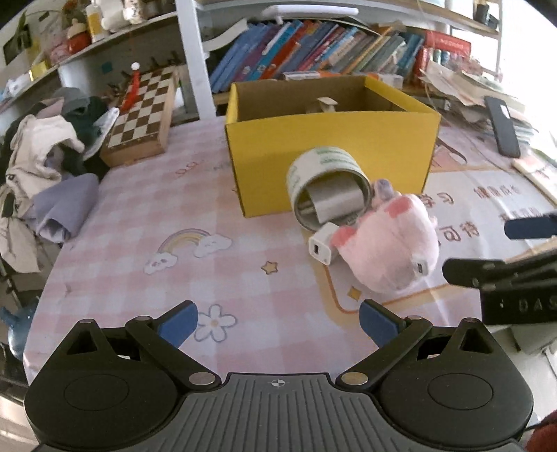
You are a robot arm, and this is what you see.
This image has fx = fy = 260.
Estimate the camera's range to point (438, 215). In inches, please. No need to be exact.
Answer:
Approx. 11 inches
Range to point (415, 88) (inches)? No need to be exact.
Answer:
Approx. 24 inches
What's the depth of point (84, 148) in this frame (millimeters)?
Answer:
Approx. 381 millimeters
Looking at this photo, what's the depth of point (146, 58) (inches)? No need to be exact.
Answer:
Approx. 25 inches
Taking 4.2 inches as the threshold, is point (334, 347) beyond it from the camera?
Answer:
Yep
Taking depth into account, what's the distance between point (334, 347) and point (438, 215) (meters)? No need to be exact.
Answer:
Approx. 0.22 meters
